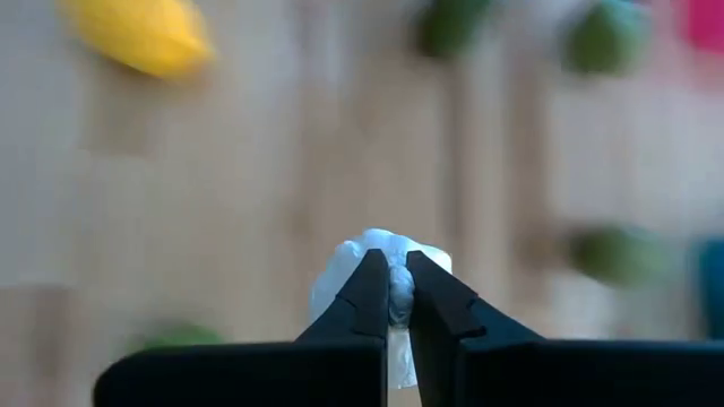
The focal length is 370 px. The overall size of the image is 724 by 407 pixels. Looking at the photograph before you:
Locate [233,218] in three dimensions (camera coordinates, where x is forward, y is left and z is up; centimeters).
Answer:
(21.5, 8.0, -0.8)

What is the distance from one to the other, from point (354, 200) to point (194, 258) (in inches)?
3.95

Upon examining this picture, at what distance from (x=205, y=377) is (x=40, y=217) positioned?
22.1cm

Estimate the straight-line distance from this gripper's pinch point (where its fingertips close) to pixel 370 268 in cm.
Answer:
2.3

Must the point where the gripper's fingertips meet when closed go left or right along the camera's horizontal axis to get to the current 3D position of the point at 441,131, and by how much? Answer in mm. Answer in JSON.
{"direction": "right", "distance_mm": 40}

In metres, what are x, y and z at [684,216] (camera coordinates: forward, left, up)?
(0.311, -0.271, -0.010)

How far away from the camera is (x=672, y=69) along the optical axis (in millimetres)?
316

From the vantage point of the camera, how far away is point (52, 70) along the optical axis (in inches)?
7.67

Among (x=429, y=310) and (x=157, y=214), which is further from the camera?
(x=157, y=214)

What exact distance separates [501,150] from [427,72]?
78 mm

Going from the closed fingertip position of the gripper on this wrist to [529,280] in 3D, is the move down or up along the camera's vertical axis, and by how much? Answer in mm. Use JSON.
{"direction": "down", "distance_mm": 37}

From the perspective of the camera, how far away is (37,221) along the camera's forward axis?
0.189m

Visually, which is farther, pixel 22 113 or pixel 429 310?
pixel 22 113

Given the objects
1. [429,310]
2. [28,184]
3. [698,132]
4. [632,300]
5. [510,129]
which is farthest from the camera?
[698,132]

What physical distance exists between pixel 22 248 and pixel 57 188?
34 mm

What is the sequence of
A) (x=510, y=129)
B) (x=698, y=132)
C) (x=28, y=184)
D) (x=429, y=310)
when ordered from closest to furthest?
(x=429, y=310) < (x=28, y=184) < (x=510, y=129) < (x=698, y=132)

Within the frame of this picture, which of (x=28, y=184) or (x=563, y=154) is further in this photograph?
(x=563, y=154)

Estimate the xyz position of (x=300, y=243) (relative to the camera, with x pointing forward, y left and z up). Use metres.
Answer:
(0.225, 0.042, -0.024)

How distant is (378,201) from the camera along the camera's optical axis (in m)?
0.240

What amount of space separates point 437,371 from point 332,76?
0.205 metres

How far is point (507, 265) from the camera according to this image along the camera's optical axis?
0.262 meters

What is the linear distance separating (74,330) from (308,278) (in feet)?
0.409

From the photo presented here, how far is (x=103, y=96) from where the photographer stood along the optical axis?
201mm

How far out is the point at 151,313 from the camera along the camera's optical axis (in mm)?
201

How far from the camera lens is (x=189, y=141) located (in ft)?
0.693

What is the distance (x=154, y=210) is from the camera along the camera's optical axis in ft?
0.670

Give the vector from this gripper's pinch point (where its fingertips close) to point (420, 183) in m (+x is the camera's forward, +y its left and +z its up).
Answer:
(0.139, -0.024, 0.033)
